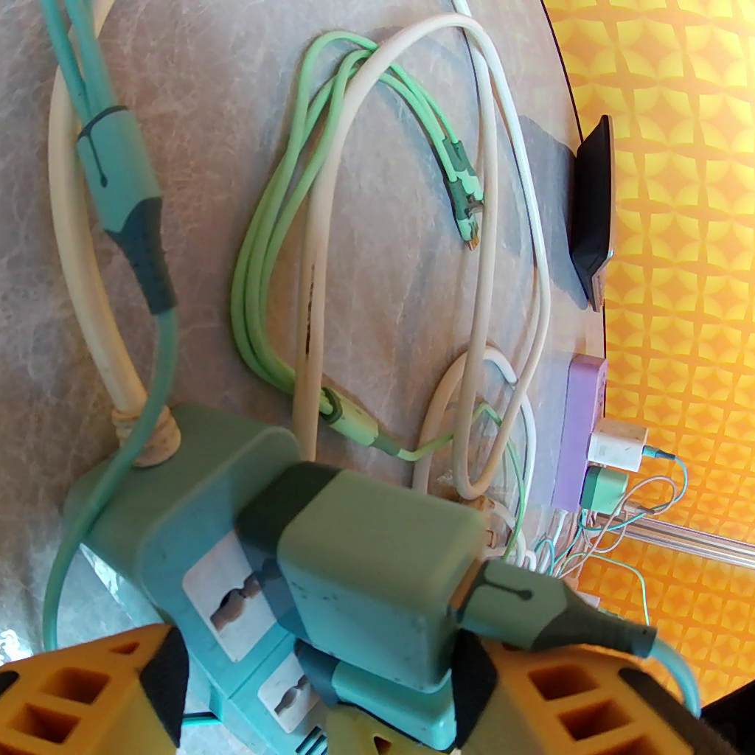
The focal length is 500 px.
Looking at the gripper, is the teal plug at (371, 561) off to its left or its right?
right
